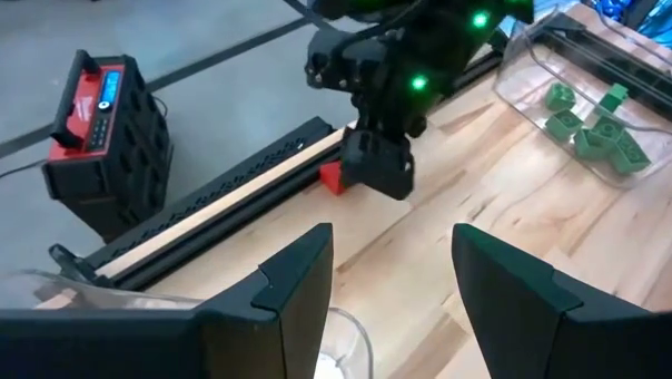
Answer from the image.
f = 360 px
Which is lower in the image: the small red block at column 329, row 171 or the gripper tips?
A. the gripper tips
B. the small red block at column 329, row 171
A
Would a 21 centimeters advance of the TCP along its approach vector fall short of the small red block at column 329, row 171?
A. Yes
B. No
A
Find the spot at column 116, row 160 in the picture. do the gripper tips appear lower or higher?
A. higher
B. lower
B
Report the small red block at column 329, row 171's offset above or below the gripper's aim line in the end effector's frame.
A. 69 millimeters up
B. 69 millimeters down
B
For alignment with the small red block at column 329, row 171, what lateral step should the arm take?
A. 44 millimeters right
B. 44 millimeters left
B
